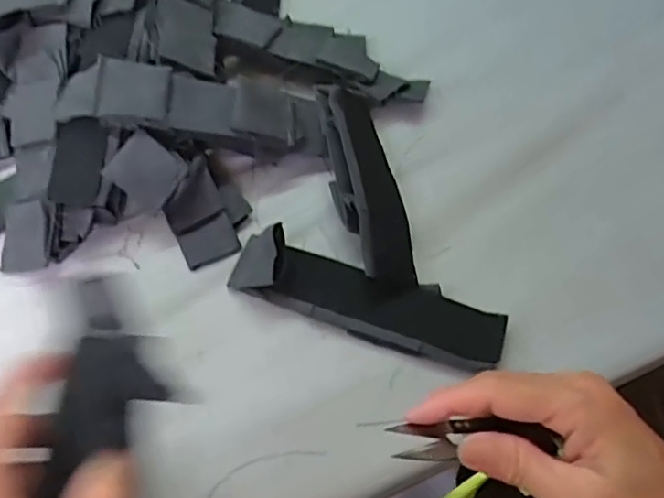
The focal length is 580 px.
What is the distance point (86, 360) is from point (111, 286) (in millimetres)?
37

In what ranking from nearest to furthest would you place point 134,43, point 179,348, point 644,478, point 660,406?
point 644,478, point 179,348, point 134,43, point 660,406

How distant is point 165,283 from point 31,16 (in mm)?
249

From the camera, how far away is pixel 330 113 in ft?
1.57

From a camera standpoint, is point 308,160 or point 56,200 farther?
point 308,160

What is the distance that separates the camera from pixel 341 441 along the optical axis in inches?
14.93

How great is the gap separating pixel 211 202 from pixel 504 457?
28.9 cm

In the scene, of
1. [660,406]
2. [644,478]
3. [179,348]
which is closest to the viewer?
[644,478]

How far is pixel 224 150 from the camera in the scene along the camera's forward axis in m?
0.51

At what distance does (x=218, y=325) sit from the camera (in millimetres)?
413

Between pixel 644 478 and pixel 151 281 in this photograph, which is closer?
pixel 644 478

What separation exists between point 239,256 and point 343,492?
0.18m

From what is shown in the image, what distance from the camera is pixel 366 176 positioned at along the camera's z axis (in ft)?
1.47

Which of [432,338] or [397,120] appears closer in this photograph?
[432,338]

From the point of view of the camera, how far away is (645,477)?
0.24 metres

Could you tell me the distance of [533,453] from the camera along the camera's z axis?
259 millimetres

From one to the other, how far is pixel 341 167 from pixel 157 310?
174 millimetres

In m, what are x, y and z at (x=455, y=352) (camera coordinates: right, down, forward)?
(0.085, 0.071, 0.400)

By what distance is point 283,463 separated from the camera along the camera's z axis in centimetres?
37.5

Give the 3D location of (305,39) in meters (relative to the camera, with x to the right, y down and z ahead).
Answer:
(-0.025, -0.192, 0.534)

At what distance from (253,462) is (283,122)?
0.26 metres

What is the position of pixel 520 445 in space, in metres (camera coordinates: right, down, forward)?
(0.085, 0.088, 0.261)

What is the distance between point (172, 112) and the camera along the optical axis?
1.418 ft
